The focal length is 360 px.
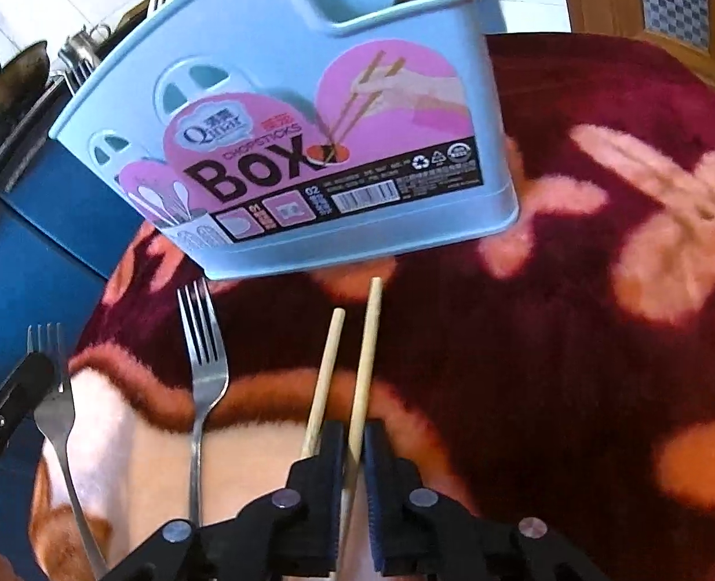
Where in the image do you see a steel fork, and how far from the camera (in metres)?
(53,401), 0.113 metres

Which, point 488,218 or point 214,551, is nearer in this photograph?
point 214,551

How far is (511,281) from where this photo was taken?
0.132 meters

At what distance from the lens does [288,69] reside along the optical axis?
0.315 feet

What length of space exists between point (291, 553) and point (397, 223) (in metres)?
0.131

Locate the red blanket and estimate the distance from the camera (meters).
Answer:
(610, 343), 0.100 meters

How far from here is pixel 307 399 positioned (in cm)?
13.1

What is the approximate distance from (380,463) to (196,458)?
94mm

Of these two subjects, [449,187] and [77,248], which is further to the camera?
[77,248]

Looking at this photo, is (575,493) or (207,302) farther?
(207,302)

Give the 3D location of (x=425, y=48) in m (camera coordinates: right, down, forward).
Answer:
(0.021, -0.075, 0.089)

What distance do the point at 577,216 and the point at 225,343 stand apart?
0.180 m

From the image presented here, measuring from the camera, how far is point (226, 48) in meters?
0.088

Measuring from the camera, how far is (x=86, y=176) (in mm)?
472

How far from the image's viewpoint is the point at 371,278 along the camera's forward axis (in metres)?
0.160

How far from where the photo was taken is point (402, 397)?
11.9 cm

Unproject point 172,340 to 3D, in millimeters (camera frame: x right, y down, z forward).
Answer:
(-110, 27, 189)

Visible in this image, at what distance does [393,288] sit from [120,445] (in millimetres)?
177

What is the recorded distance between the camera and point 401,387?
12.1cm
